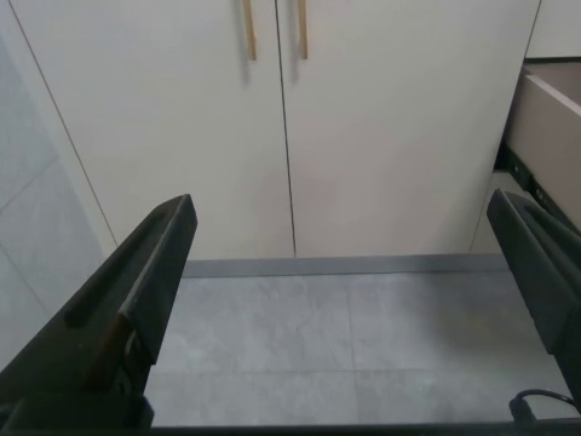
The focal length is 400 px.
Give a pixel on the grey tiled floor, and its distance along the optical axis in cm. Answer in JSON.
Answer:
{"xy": [328, 351], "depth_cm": 86.0}

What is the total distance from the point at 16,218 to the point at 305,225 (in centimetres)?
52.9

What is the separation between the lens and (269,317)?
944 millimetres

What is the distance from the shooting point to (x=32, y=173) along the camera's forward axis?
697 millimetres

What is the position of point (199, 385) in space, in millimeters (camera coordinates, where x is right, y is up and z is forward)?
(-185, -342, 805)

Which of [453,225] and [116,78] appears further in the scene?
[453,225]

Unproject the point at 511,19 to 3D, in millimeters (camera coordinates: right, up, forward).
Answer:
(356, 319, 610)

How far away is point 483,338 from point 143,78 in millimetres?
877

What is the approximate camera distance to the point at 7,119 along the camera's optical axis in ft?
2.132

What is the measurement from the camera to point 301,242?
92.0 cm

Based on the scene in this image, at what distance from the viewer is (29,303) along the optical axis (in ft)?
2.204

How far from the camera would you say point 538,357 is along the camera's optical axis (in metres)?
0.817

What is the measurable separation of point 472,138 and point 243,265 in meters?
0.621

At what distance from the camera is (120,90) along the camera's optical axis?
70.0cm

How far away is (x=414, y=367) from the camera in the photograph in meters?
0.816

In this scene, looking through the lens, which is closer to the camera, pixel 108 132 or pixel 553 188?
pixel 553 188

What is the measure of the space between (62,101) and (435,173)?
709 mm
